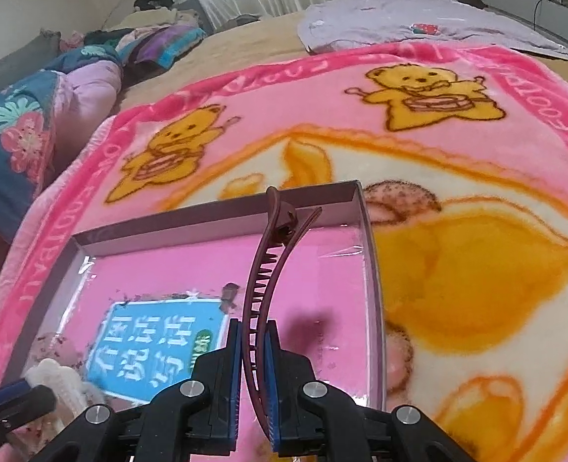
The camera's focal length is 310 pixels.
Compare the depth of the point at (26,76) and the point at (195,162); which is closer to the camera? The point at (195,162)
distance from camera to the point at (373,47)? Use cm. 46.3 centimetres
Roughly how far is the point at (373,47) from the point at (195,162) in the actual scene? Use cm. 38.4 centimetres
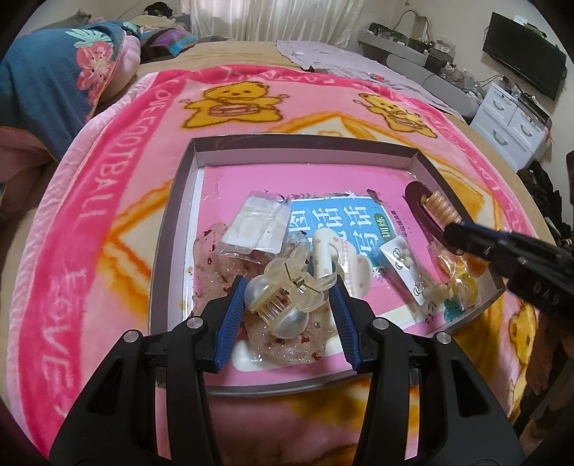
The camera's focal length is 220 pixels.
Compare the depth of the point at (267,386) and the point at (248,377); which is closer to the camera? The point at (267,386)
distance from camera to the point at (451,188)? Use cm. 21.8 centimetres
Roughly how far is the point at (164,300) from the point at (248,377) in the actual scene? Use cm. 7.3 centimetres
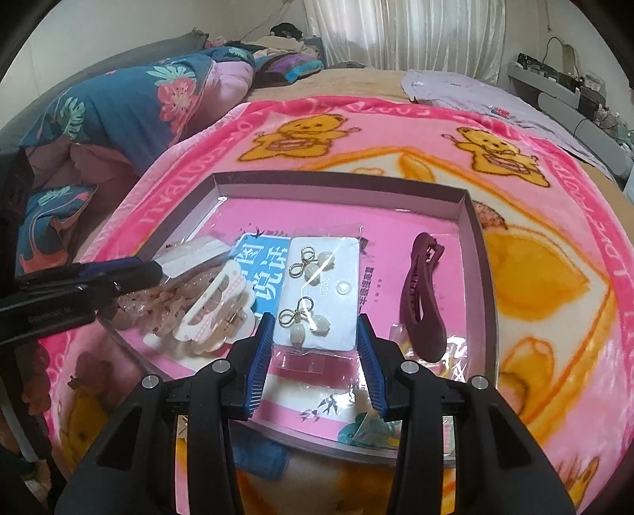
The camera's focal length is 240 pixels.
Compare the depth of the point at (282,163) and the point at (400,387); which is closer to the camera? The point at (400,387)
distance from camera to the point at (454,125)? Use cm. 39.0 centimetres
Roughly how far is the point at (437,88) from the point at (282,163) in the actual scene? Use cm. 75.4 centimetres
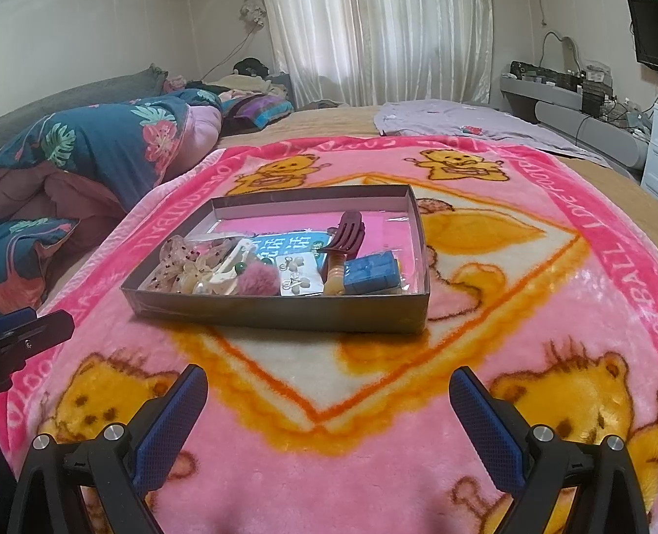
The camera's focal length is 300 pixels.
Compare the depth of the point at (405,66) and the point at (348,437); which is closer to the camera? The point at (348,437)
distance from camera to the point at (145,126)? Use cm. 53.8 centimetres
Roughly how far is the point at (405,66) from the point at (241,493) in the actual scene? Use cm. 293.4 centimetres
